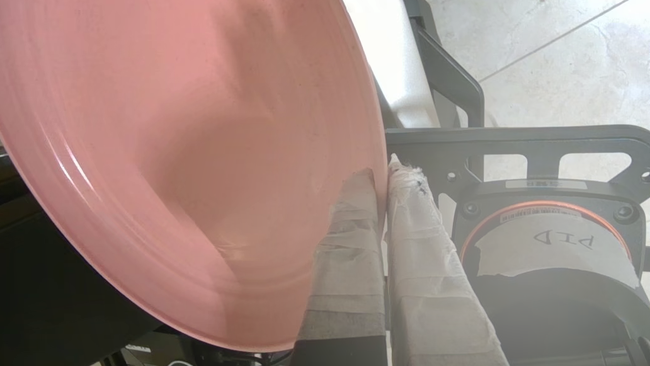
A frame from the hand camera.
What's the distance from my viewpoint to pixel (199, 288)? Approx. 21.4 cm.
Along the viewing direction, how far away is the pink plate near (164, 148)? Approx. 21.5 cm.
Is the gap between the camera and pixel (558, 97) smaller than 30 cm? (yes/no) No.
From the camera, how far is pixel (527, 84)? Approx. 60.5 cm.
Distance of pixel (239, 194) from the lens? Approx. 21.0 cm.
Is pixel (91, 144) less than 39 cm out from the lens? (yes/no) Yes.
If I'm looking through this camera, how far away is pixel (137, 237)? Approx. 22.1 cm.
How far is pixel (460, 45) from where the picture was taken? Approx. 61.7 cm.
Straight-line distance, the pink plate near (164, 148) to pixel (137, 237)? Approx. 5.0 cm.
